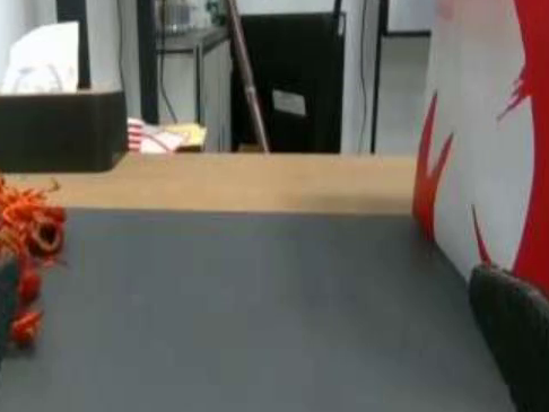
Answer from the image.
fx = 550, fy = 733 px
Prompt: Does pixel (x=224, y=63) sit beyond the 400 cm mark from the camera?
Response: no

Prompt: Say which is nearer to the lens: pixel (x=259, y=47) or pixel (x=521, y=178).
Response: Looks like pixel (x=521, y=178).

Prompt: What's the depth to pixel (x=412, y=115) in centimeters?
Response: It's roughly 267.0 cm from the lens.

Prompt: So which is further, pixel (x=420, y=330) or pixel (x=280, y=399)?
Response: Pixel (x=420, y=330) lies farther out.

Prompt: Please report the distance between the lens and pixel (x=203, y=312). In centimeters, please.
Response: 39.1 cm.

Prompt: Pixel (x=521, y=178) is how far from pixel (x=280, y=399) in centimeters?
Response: They're about 16.1 cm apart.

